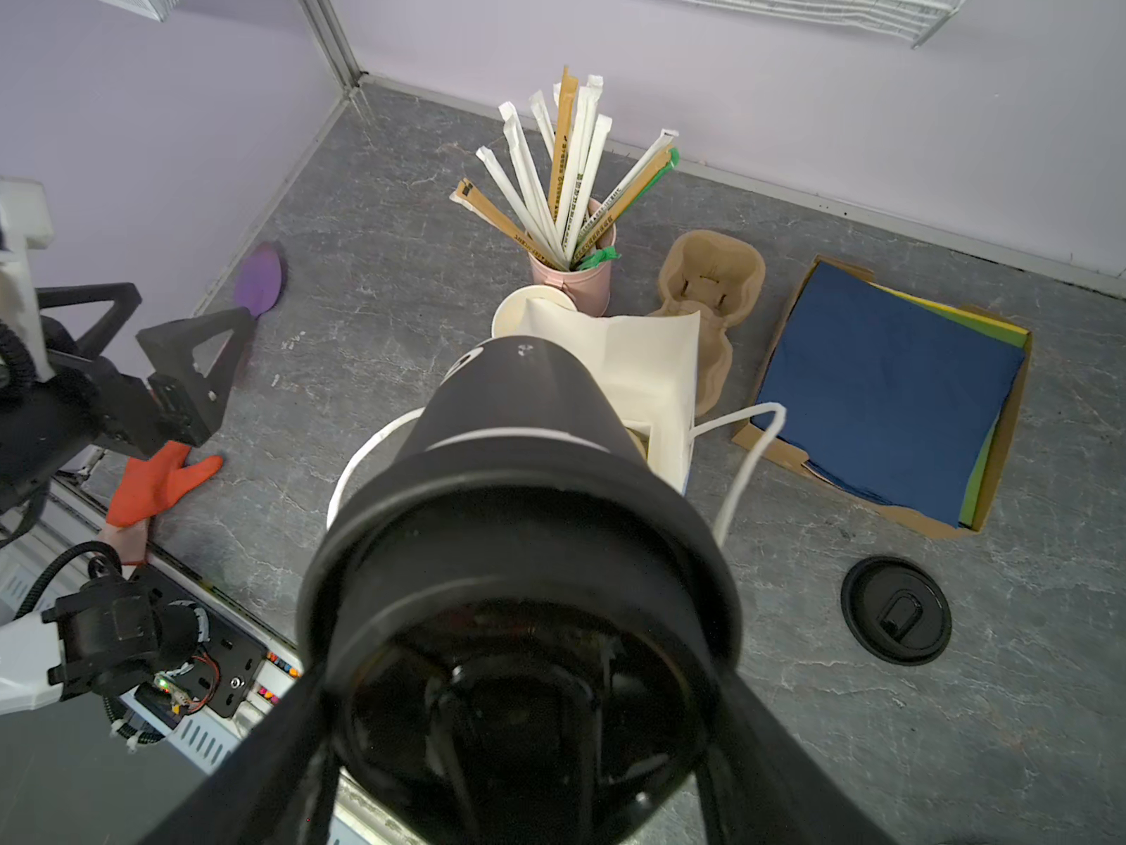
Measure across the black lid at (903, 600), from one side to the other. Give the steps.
Real span ≈ 8.6 cm
Edges: (866, 648), (925, 573)
Apparent span = √((925 − 866)² + (648 − 573)²) = 95 px
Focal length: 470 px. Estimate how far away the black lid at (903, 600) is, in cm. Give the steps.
Depth = focal length × real span ÷ apparent span = 470 × 8.6 ÷ 95 = 42.5 cm
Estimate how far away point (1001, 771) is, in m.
0.405
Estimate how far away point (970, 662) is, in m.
0.431
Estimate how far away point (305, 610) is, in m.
0.083
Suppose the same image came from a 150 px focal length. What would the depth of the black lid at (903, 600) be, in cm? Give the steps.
Depth = focal length × real span ÷ apparent span = 150 × 8.6 ÷ 95 = 13.6 cm
